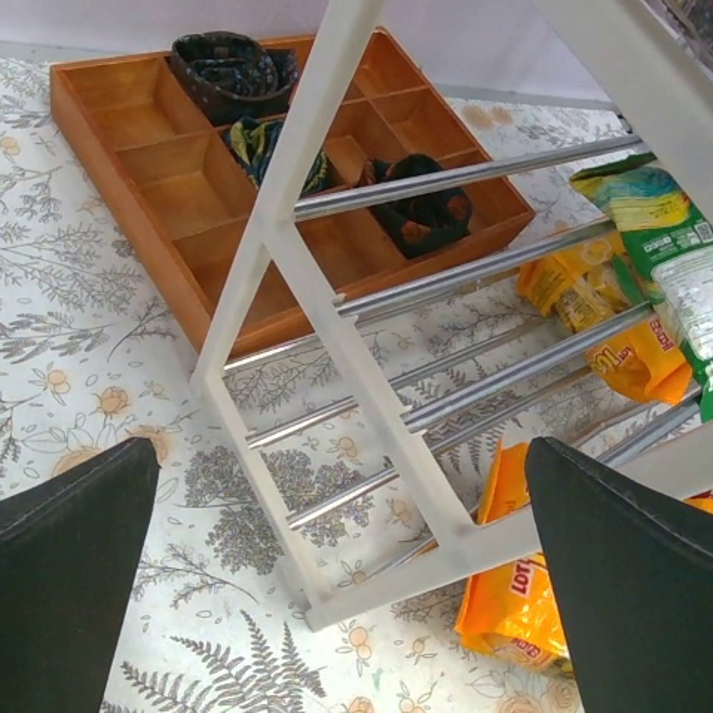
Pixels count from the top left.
The gripper must shift which way to line up with the brown compartmented tray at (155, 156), left or right?
To center on the brown compartmented tray, the arm must translate left.
